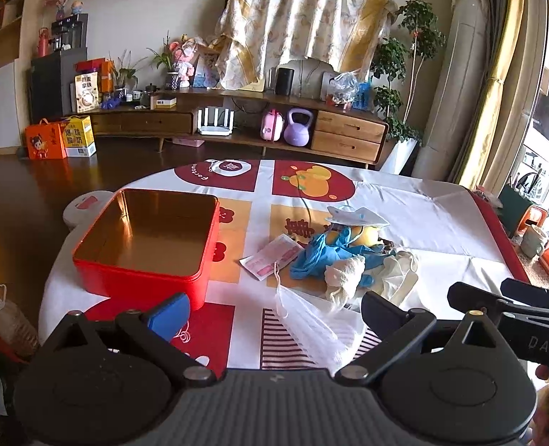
camera to the open red tin at (142, 252) distance pls
A rough figure will do. Reply in plain English.
The open red tin at (142, 252) sits about 15 inches away.
Which one is less deep in the scene, the white cloth ball at (345, 278) or the white face mask at (307, 324)? Reply in plain English.
It looks like the white face mask is nearer.
I'm trying to figure out how much farther back the table at (421, 220) is than the folded mask at (354, 216). Any idea? A rough figure will do. Reply in plain English.
6 inches.
Tell me which of the pink packet at (271, 256) and the cream glove at (396, 274) sits nearer to the lens. Reply in plain English.
The cream glove, I think.
Which is nearer to us in this shot, the surface at (410, 135) or the wooden sideboard at (242, 123)? Reply in plain English.
The surface at (410, 135), I think.
which one is more distant the surface at (230, 49) or the surface at (271, 333)
Reply in plain English.
The more distant is the surface at (230, 49).
